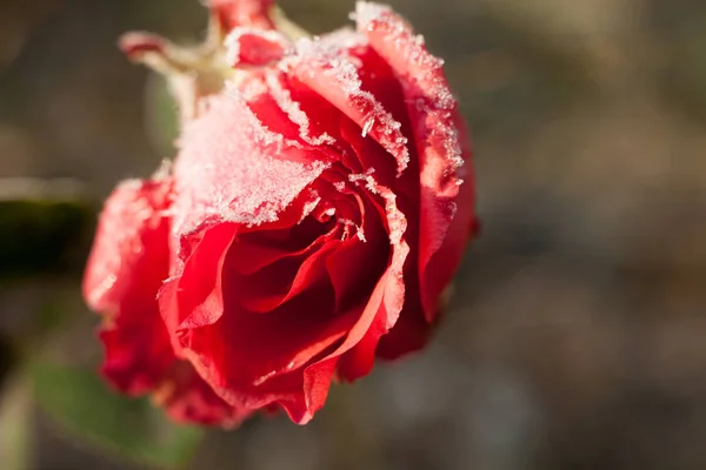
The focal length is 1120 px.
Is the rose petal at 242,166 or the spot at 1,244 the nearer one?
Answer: rose petal at 242,166
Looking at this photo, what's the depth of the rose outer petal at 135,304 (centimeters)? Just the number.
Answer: 20.2
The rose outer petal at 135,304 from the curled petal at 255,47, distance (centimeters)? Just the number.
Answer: 5.1
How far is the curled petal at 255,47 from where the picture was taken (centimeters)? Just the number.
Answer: 18.8
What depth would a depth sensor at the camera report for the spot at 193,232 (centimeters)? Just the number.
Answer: 17.1
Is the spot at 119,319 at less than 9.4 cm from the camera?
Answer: no
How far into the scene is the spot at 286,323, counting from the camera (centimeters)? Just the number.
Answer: 18.6
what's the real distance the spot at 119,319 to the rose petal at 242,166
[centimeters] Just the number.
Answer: 4.5
